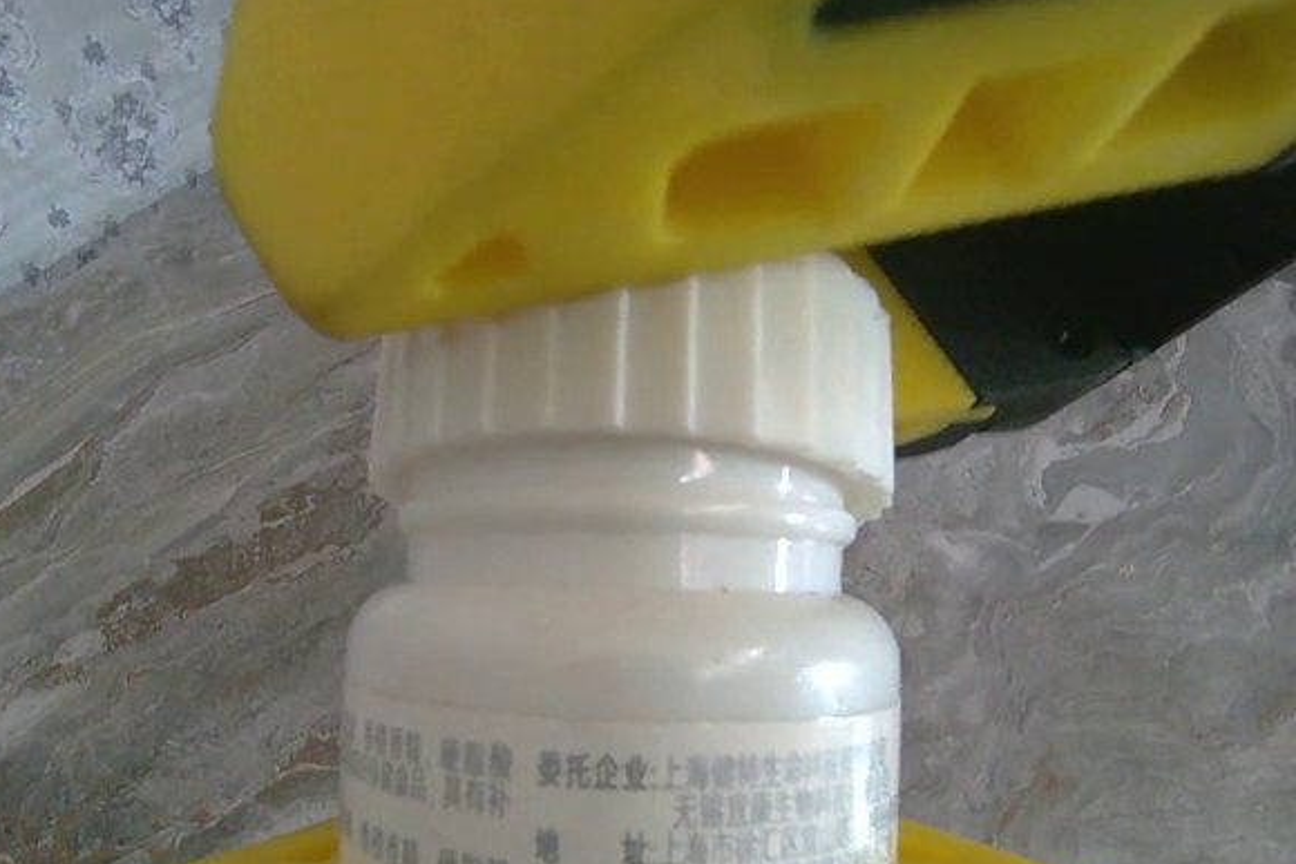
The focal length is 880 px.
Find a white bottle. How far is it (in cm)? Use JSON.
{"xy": [622, 695], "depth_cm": 5.3}
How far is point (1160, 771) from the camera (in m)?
0.29
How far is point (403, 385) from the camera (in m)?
0.06
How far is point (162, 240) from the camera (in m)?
0.48
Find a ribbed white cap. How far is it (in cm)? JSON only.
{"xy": [767, 356], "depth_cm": 5.6}
